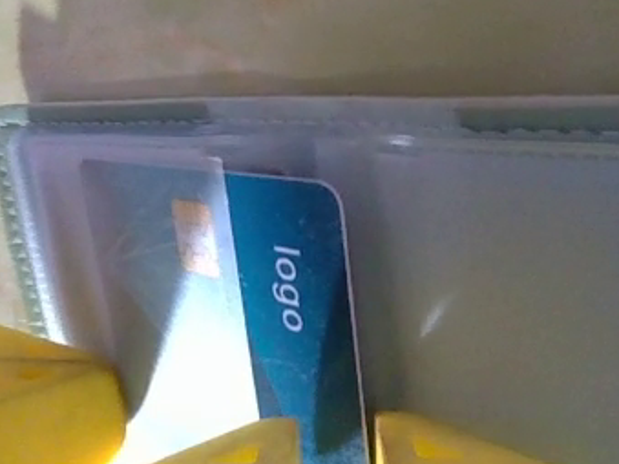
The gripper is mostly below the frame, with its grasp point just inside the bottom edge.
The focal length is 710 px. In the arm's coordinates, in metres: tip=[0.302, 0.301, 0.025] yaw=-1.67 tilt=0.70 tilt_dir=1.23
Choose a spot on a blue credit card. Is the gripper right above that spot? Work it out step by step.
Blue credit card: pixel (291, 300)
Spot straight below the gripper: (358, 431)
Offset right in the picture ≈ -0.012 m
Offset up in the picture ≈ 0.016 m
Picture right, in the arm's axes = (cos(yaw), sin(yaw)) = (cos(-1.67), sin(-1.67)) = (-0.099, -0.995)
Picture up, in the arm's axes = (-sin(yaw), cos(yaw)) = (0.995, -0.099)
Move = offset right × picture right + offset up × picture up = -0.012 × (-0.099, -0.995) + 0.016 × (0.995, -0.099) = (0.017, 0.010) m
Target = tip + move = (0.302, 0.301) + (0.017, 0.010) = (0.319, 0.311) m
Distance to move = √(0.017² + 0.010²) = 0.01972 m
Lined up (within 0.02 m)? 0.01972 < 0.02, so yes
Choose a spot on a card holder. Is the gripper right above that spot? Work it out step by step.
Card holder: pixel (610, 282)
Spot straight below the gripper: (358, 431)
Offset right in the picture ≈ 0.028 m
Offset up in the picture ≈ 0.028 m
Picture right, in the arm's axes = (cos(yaw), sin(yaw)) = (cos(-1.67), sin(-1.67)) = (-0.099, -0.995)
Picture up, in the arm's axes = (-sin(yaw), cos(yaw)) = (0.995, -0.099)
Move = offset right × picture right + offset up × picture up = 0.028 × (-0.099, -0.995) + 0.028 × (0.995, -0.099) = (0.025, -0.031) m
Target = tip + move = (0.302, 0.301) + (0.025, -0.031) = (0.327, 0.270) m
Distance to move = √(0.025² + (-0.031)²) = 0.040 m
Lined up (within 0.02 m)? 0.040 ≥ 0.02, so no
